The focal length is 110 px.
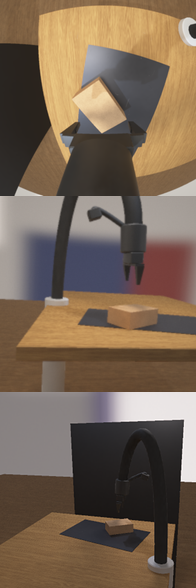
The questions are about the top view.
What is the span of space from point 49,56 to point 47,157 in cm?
173.4

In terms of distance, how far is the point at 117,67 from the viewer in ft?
0.813

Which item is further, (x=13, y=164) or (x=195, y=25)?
(x=13, y=164)

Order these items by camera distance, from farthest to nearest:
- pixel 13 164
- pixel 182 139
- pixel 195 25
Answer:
pixel 13 164, pixel 182 139, pixel 195 25

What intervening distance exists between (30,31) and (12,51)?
1.790ft

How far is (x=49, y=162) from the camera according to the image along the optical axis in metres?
1.468

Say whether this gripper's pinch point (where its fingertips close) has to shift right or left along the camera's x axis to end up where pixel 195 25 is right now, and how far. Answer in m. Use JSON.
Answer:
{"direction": "right", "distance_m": 0.233}

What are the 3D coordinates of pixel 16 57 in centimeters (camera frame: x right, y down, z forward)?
(-50.0, -24.1, 48.6)

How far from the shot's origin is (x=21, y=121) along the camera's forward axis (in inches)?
21.76

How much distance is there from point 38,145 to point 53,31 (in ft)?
2.633

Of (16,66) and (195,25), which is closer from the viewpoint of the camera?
(195,25)

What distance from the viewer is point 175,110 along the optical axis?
11.36 inches

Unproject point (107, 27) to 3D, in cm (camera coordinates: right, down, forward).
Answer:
(1.9, -16.7, 21.4)

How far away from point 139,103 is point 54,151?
1.514m

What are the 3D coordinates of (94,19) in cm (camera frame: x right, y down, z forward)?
(-1.2, -18.7, 20.7)

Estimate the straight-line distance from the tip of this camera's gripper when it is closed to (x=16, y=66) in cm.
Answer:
64.1

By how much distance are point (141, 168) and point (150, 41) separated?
53.7 cm

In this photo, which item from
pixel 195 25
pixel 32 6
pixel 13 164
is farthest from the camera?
pixel 32 6

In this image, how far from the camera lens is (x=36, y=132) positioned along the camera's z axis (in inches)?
27.53

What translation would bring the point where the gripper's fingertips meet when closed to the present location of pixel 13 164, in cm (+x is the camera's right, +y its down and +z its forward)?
(-50.1, 32.9, 21.2)

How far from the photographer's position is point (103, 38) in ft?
0.738

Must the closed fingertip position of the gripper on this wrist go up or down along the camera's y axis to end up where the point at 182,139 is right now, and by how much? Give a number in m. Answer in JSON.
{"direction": "down", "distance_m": 0.140}

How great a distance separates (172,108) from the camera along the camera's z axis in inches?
11.24

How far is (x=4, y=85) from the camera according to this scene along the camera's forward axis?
1.363ft

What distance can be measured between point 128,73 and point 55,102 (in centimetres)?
21.5

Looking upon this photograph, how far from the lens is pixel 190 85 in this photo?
0.830ft
